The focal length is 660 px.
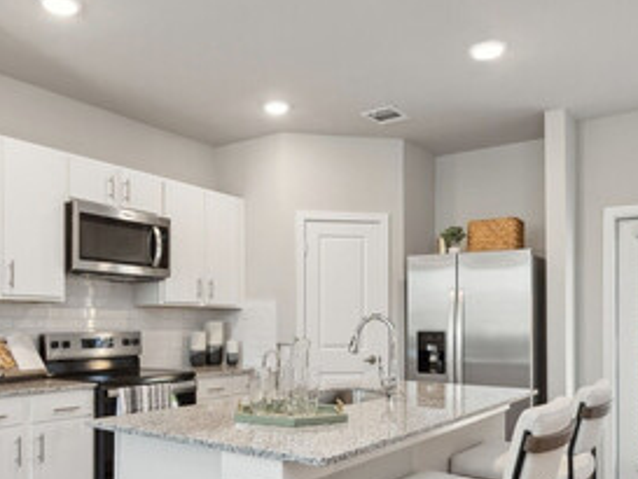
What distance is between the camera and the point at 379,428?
1.99 m

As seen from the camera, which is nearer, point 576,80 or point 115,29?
point 115,29

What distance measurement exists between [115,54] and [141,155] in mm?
1269

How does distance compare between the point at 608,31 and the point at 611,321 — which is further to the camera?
the point at 611,321

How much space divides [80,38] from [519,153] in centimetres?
350

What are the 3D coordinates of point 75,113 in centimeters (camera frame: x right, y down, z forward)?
(-161, -81, 436)

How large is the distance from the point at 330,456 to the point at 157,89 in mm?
3145

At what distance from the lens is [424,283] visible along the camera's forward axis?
16.3ft

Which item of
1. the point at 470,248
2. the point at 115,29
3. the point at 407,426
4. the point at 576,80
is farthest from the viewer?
the point at 470,248

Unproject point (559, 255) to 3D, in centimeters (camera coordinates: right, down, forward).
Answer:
(163, 13, 457)

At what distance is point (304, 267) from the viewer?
4.92 m

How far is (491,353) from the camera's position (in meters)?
4.65

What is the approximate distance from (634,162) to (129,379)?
3654 millimetres

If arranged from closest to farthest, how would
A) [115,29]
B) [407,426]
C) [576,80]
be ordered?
[407,426] < [115,29] < [576,80]

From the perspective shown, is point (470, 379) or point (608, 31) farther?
point (470, 379)

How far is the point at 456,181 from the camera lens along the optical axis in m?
5.75

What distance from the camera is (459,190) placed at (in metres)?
5.73

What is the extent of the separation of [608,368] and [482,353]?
84cm

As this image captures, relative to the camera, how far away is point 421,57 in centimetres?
379

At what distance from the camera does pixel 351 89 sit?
4.26 meters

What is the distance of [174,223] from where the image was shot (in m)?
4.54

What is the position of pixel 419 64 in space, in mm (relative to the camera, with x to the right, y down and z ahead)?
(560, -972, 3879)

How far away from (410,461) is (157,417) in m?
0.96
